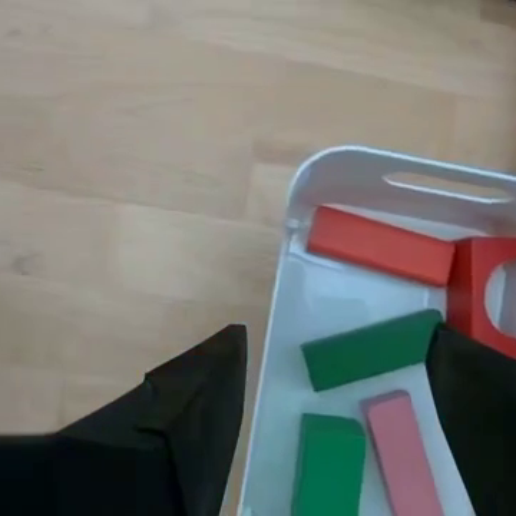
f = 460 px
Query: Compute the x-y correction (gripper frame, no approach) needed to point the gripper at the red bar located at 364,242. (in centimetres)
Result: 2 centimeters right, 2 centimeters down
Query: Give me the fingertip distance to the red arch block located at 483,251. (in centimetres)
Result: 15 centimeters
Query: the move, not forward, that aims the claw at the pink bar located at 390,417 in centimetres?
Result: 4 centimeters right, 10 centimeters down
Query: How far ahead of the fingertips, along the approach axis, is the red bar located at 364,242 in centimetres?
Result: 13 centimeters
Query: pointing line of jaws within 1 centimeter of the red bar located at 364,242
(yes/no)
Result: no
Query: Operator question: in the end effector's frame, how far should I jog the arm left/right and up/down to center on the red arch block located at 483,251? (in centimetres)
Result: 8 centimeters right, 2 centimeters down
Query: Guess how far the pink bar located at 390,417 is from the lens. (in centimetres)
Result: 24 centimeters
